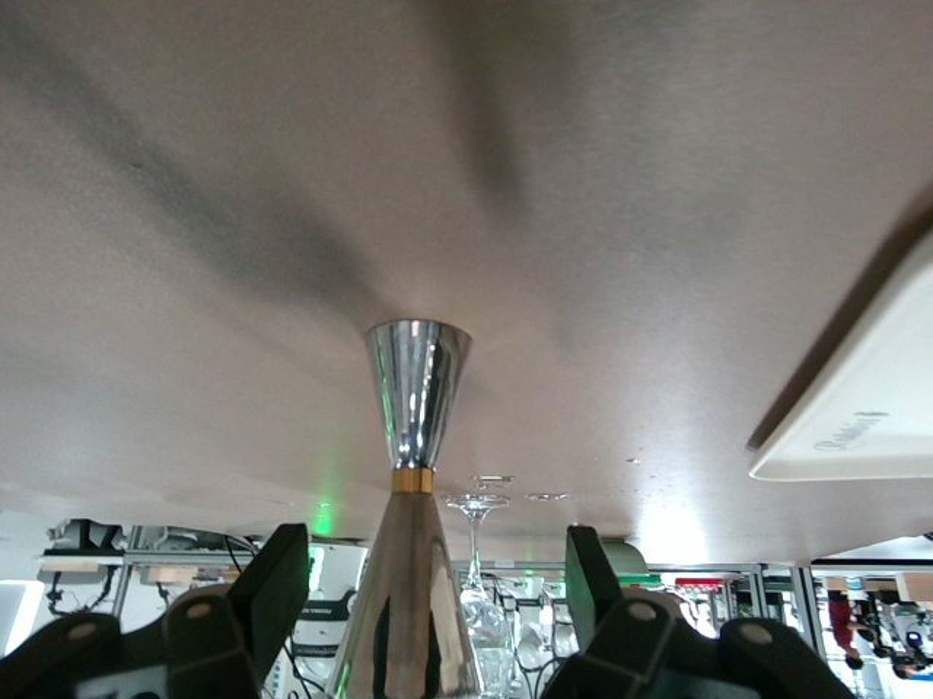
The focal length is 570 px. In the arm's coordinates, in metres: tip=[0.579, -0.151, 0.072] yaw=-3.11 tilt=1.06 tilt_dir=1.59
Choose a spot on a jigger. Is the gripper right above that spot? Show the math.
Jigger: at (416, 481)
Spot straight below the gripper: (435, 559)
Gap right in the image ≈ -0.008 m
Gap up in the image ≈ -0.014 m (as if seen from straight overhead; perspective puts the point's pixel above the landing spot)
Image right, in the arm's axes = (cos(yaw), sin(yaw)) = (cos(-3.11), sin(-3.11)) = (-1.000, -0.032)
Image up, in the arm's axes = (-sin(yaw), cos(yaw)) = (0.032, -1.000)
Move = gap right × image right + gap up × image up = -0.008 × (-1.000, -0.032) + (-0.014) × (0.032, -1.000) = (0.008, 0.014) m
Target = tip + move = (0.579, -0.151) + (0.008, 0.014) = (0.587, -0.137) m
Length of the move = √(0.008² + 0.014²) = 0.016 m
Lined up (within 0.02 m)? 0.016 < 0.02, so yes
